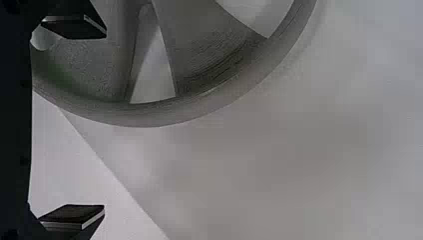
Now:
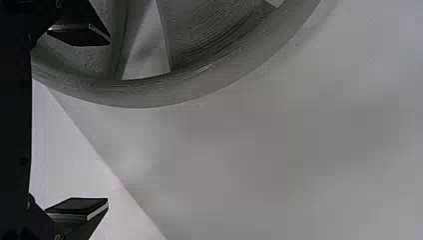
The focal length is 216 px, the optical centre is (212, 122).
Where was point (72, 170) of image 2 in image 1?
[82, 182]
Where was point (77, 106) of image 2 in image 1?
[87, 124]
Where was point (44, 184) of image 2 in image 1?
[56, 196]
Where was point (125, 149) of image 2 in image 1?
[131, 161]
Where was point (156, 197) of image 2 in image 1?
[160, 203]
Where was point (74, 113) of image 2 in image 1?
[84, 130]
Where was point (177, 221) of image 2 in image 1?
[179, 223]
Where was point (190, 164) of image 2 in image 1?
[189, 172]
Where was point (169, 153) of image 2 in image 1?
[170, 163]
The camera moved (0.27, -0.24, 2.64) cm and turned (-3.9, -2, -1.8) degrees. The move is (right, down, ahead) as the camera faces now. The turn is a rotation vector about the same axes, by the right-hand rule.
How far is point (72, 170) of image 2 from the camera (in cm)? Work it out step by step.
In image 1: (82, 182)
Lens distortion: small
Corrected for the turn = (82, 182) rotated by (3.9, 2, 1.8) degrees = (92, 162)
Shift in x = 92 − 72 = 20 px
Pixels from centre = 92 − 212 = -120 px
Depth = (focal length × move right − pixels from centre × move ahead) ÷ shift = (216 × 0.27 − (-120) × 2.64) ÷ 20 = (58.32 − (-316.8)) ÷ 20 = 375.12 ÷ 20 = 18.8 cm
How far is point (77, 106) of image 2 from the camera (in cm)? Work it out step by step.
In image 1: (87, 124)
Lens distortion: small
Corrected for the turn = (87, 124) rotated by (3.9, 2, 1.8) degrees = (97, 106)
Shift in x = 97 − 77 = 20 px
Pixels from centre = 97 − 212 = -115 px
Depth = (focal length × move right − pixels from centre × move ahead) ÷ shift = (216 × 0.27 − (-115) × 2.64) ÷ 20 = (58.32 − (-303.6)) ÷ 20 = 361.92 ÷ 20 = 18.1 cm
